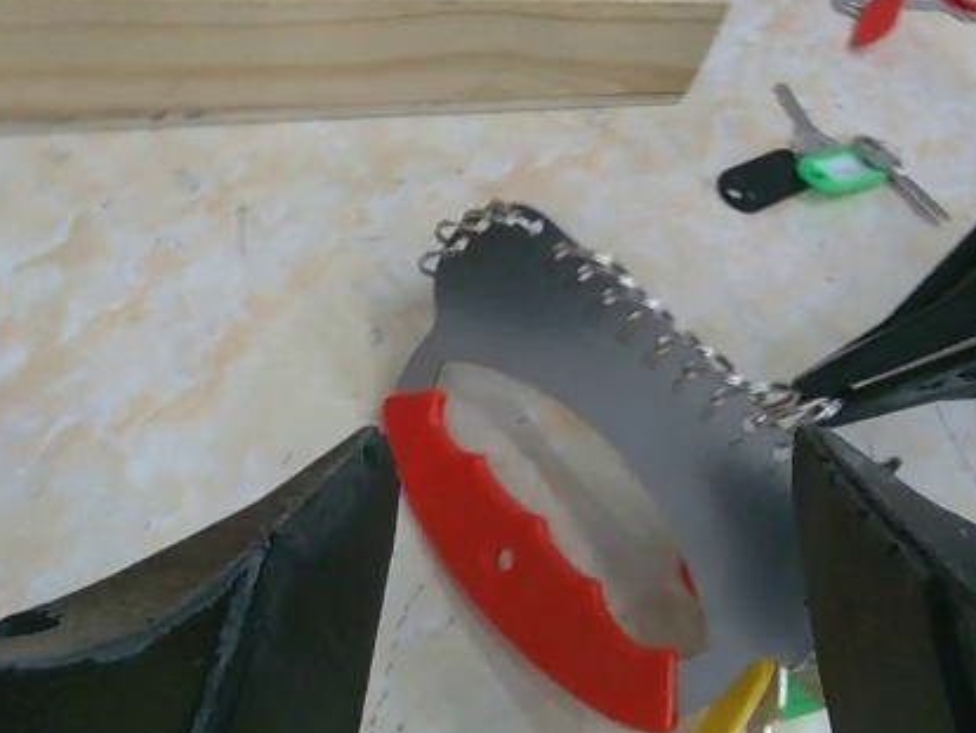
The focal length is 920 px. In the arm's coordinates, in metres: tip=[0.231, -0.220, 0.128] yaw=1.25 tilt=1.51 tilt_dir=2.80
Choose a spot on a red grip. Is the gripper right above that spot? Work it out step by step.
Red grip: at (496, 545)
Where the gripper would land: (481, 661)
Error right in the picture ≈ -0.001 m
Error up in the picture ≈ 0.024 m
Picture right, in the arm's axes = (cos(yaw), sin(yaw)) = (cos(1.25), sin(1.25)) = (0.315, 0.949)
Picture up, in the arm's axes = (-sin(yaw), cos(yaw)) = (-0.949, 0.315)
Move = error right * picture right + error up * picture up = -0.001 * (0.315, 0.949) + 0.024 * (-0.949, 0.315) = (-0.023, 0.007) m
New position = tip + move = (0.231, -0.220) + (-0.023, 0.007) = (0.208, -0.213) m
Distance to move = sqrt((-0.023)^2 + 0.007^2) = 0.024 m
Lined up (within 0.02 m)? 0.024 >= 0.02, so no
